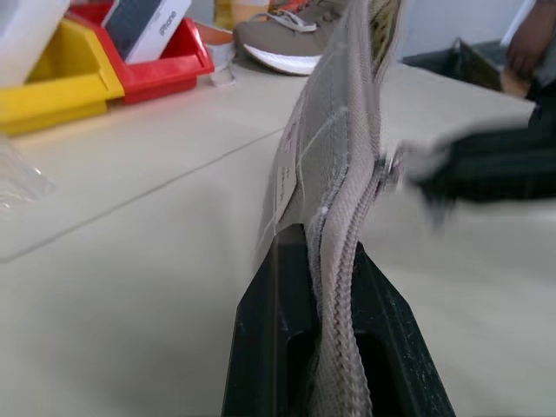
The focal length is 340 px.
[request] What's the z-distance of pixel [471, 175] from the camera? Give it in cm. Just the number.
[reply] 12.8
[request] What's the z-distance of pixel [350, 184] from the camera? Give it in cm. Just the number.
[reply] 7.2
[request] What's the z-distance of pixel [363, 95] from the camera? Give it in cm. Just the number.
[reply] 9.4
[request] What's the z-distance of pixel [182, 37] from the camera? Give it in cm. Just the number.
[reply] 40.7
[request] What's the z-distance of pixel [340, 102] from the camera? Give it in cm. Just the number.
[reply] 9.7
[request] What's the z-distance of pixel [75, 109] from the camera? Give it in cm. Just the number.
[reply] 33.3
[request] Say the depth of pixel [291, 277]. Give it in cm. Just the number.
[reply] 6.6
